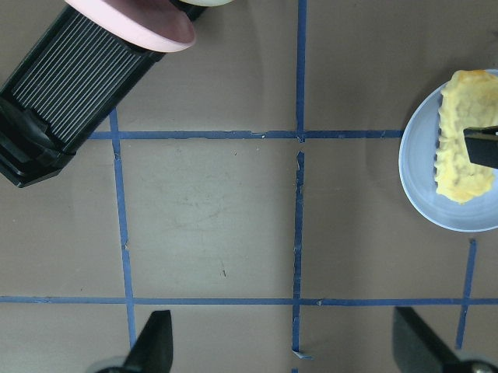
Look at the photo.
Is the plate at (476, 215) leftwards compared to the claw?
no

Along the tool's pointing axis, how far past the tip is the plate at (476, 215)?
12.6in

